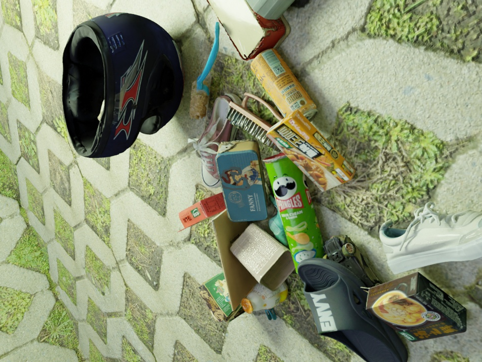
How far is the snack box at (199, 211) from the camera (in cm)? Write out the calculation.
Opposite edges: (180, 220), (224, 200)
Physical size: about 11.2 cm
Apparent size = sqrt((224 - 180)^2 + (220 - 200)^2) = 48 px
Focal length: about 460 px
Depth = focal length * physical size / apparent size = 460 * 11.2 / 48 = 107.3 cm
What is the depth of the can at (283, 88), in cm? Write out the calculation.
Opposite edges: (262, 52), (310, 119)
Physical size: about 14.9 cm
Apparent size = sqrt((310 - 262)^2 + (119 - 52)^2) = 82 px
Depth = focal length * physical size / apparent size = 460 * 14.9 / 82 = 83.6 cm
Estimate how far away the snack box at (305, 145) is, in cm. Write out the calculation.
Opposite edges: (280, 120), (342, 184)
Physical size: about 15.4 cm
Apparent size = sqrt((342 - 280)^2 + (184 - 120)^2) = 89 px
Depth = focal length * physical size / apparent size = 460 * 15.4 / 89 = 79.6 cm
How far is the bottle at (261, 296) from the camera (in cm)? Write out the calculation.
Opposite edges: (241, 301), (287, 291)
Physical size: about 10.4 cm
Apparent size = sqrt((287 - 241)^2 + (301 - 291)^2) = 47 px
Depth = focal length * physical size / apparent size = 460 * 10.4 / 47 = 101.8 cm
